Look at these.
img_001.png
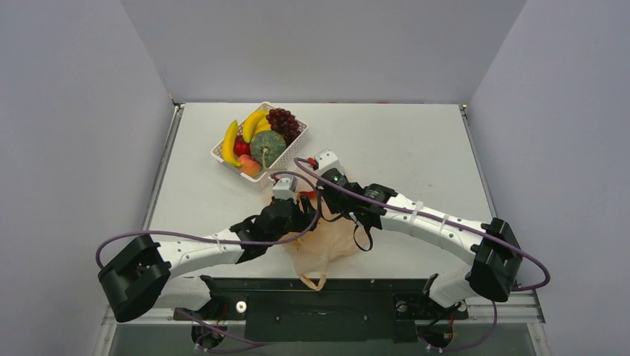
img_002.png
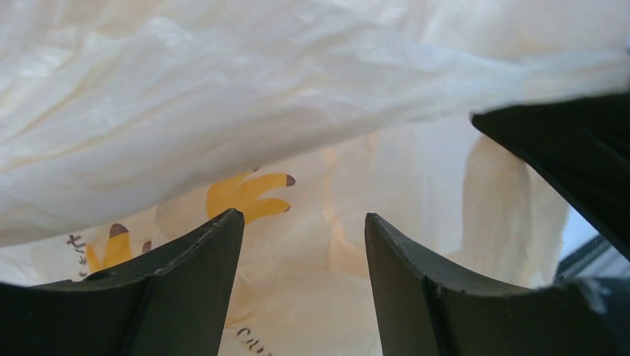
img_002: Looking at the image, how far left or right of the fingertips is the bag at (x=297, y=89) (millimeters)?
9mm left

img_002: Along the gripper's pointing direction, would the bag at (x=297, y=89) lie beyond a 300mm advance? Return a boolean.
false

